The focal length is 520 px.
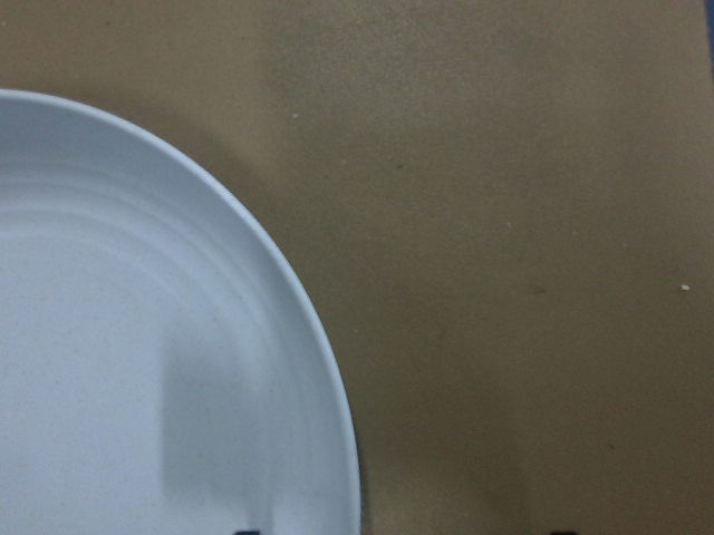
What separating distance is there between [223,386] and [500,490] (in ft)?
0.300

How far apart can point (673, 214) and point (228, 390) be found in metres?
0.147

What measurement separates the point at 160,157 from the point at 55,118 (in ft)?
0.117

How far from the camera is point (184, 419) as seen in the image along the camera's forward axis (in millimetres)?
164

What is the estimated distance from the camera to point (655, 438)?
0.506 feet

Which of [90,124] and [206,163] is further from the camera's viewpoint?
[206,163]

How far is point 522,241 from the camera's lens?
0.160 metres

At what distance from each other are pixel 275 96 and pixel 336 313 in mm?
74

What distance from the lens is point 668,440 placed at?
0.504 feet

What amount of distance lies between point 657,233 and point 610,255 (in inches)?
0.61

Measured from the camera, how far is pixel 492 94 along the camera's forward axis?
0.535 feet

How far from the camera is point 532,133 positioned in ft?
0.530

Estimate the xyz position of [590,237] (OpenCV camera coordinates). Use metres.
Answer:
(0.071, -0.009, 0.158)

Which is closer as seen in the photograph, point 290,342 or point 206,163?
point 290,342

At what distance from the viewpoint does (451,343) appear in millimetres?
161

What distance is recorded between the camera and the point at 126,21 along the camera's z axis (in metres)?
0.176

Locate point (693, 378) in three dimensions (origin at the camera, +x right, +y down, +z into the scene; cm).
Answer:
(10.0, 3.4, 15.4)

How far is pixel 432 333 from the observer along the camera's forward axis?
162 millimetres

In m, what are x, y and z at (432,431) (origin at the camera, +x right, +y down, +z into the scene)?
(0.023, 0.052, 0.161)
